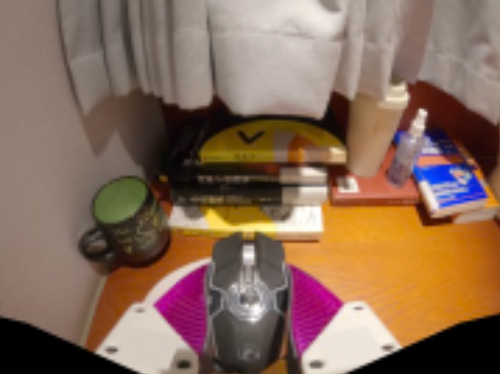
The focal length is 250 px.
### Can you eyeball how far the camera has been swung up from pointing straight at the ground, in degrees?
roughly 45 degrees

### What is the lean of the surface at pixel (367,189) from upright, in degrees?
roughly 85 degrees

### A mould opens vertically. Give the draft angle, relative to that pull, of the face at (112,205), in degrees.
roughly 87 degrees

